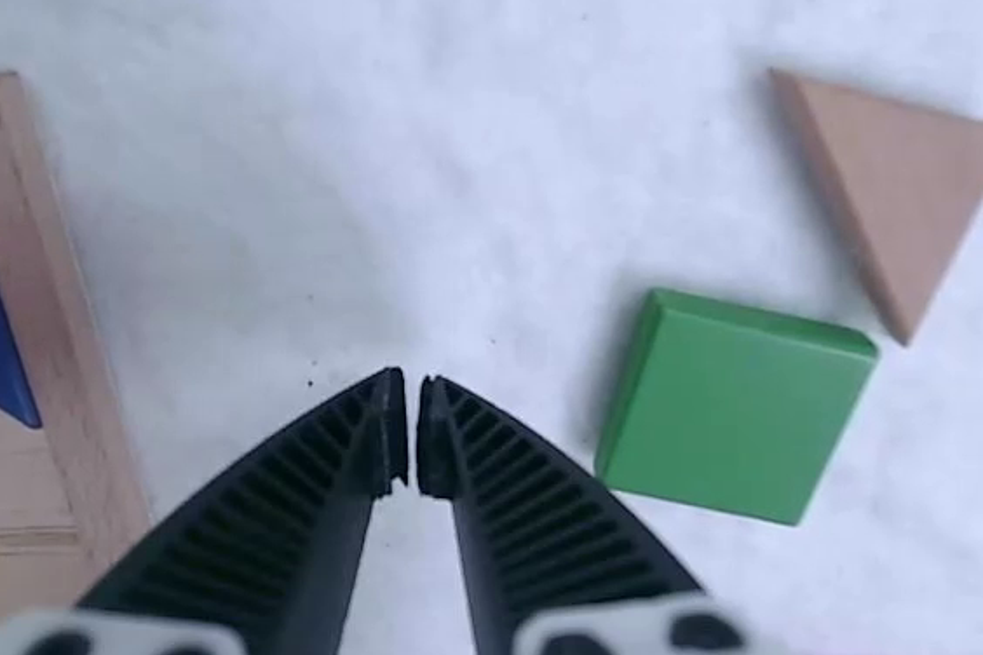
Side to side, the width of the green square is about 0.037 m.
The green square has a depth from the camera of 0.127 m.
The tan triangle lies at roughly 0.115 m from the camera.
